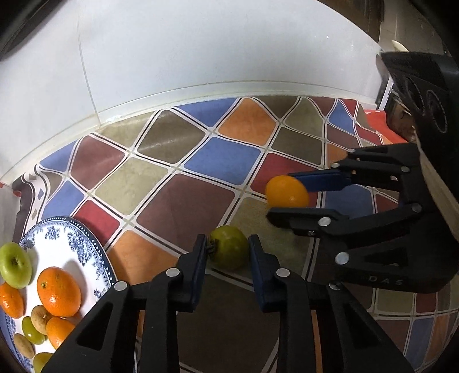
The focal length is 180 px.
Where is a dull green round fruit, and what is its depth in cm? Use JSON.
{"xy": [229, 251], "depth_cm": 10.2}
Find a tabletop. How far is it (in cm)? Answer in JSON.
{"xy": [201, 161], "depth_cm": 19.1}
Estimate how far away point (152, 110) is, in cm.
18.7
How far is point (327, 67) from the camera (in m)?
0.240
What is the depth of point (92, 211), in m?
0.142
